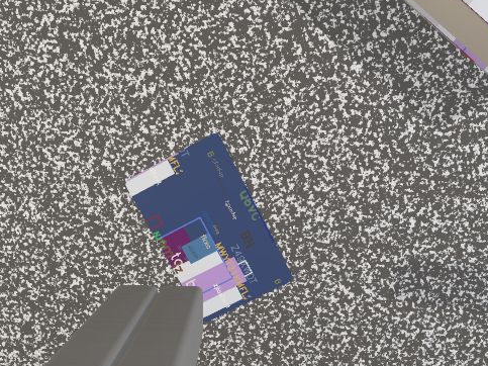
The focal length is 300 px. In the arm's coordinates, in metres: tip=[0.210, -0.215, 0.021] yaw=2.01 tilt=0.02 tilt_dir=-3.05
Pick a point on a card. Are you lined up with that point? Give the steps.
Card: at (209, 226)
Spot straight below the gripper: (191, 251)
Offset right in the picture ≈ 0.010 m
Offset up in the picture ≈ 0.013 m
Picture right, in the arm's axes = (cos(yaw), sin(yaw)) = (cos(2.01), sin(2.01)) = (-0.425, 0.905)
Picture up, in the arm's axes = (-sin(yaw), cos(yaw)) = (-0.905, -0.425)
Move = offset right * picture right + offset up * picture up = 0.010 * (-0.425, 0.905) + 0.013 * (-0.905, -0.425) = (-0.016, 0.004) m
Target = tip + move = (0.210, -0.215) + (-0.016, 0.004) = (0.194, -0.211) m
Distance to move = sqrt((-0.016)^2 + 0.004^2) = 0.016 m
Lined up (within 0.02 m)? 0.016 < 0.02, so yes
